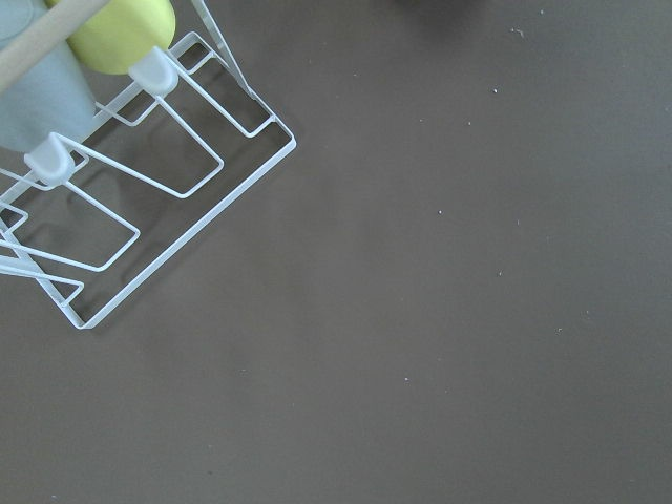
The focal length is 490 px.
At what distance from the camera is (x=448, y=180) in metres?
0.390

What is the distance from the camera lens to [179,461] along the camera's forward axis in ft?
1.225

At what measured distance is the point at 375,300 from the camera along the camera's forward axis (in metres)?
0.381

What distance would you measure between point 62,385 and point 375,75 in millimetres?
356

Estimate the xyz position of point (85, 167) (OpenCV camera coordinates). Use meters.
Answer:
(-0.211, -0.073, 0.410)

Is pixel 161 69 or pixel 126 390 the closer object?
pixel 161 69

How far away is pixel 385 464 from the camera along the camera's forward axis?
14.34 inches

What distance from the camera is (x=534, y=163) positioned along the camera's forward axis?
1.273 ft

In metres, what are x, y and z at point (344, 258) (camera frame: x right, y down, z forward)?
(0.007, 0.003, 0.387)

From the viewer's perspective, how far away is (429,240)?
385 mm

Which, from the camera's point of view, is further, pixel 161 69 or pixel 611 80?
pixel 611 80

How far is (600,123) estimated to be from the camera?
0.389m

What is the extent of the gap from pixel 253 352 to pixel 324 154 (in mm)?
168

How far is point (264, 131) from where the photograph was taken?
0.404 meters

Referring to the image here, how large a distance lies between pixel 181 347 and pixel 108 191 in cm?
14.3

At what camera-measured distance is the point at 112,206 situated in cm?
40.4

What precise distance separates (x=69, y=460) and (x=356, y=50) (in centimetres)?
40.1

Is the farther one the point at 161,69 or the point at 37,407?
the point at 37,407

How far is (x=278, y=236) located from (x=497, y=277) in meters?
0.174

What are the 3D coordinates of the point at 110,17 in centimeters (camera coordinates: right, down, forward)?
(-13.6, -14.3, 29.2)

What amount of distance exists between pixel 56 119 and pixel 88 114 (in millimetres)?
29

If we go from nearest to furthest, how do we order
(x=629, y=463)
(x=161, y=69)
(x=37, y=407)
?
1. (x=161, y=69)
2. (x=629, y=463)
3. (x=37, y=407)

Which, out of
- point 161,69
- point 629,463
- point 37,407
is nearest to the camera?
point 161,69
